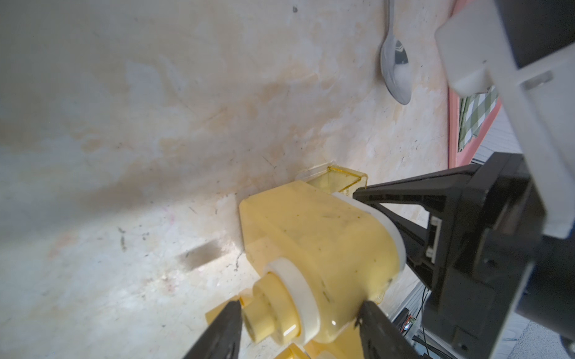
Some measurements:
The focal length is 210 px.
<question>From the camera, how far is the spoon, in cm? Roughly is fine. If something is missing from the image, reply "null".</question>
<answer>18cm</answer>
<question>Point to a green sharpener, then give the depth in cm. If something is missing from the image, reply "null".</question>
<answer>null</answer>
